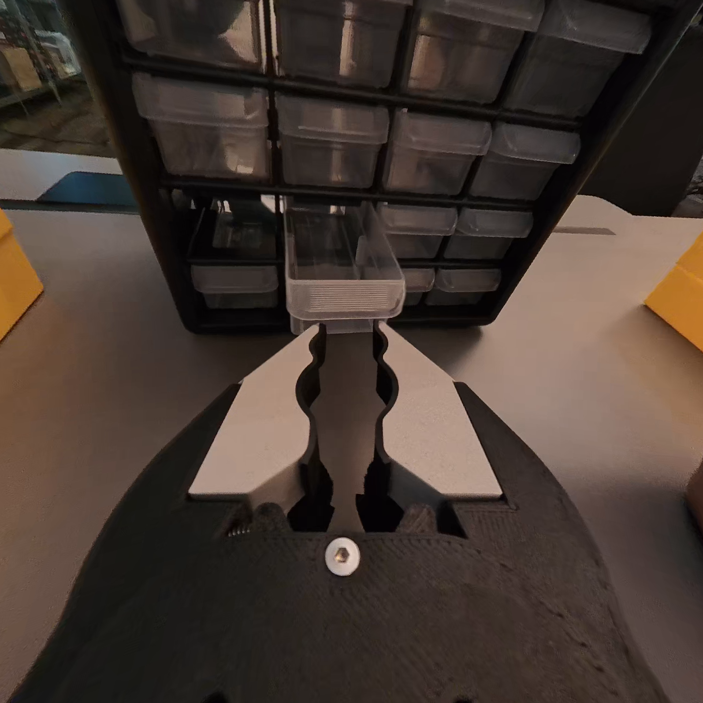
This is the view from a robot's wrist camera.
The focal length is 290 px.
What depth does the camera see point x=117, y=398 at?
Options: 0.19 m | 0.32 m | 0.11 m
0.19 m
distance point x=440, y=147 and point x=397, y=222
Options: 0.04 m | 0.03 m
0.04 m
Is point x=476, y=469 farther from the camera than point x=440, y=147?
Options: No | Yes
No
